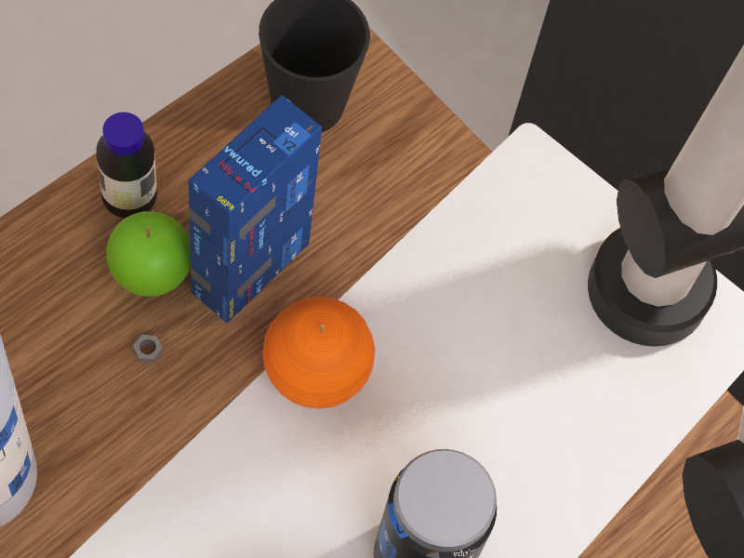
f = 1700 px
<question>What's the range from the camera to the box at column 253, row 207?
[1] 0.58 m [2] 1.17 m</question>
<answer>2</answer>
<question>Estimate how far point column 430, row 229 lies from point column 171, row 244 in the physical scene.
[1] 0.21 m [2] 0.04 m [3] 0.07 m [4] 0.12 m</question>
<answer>1</answer>
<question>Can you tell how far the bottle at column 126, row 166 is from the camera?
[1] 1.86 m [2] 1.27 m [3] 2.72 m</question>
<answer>2</answer>
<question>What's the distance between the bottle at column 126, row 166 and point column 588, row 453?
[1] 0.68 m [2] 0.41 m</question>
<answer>2</answer>
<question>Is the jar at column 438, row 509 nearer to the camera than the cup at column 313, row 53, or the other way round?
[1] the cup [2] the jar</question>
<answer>2</answer>
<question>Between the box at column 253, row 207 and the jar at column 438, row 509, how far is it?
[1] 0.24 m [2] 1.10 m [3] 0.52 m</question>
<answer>1</answer>
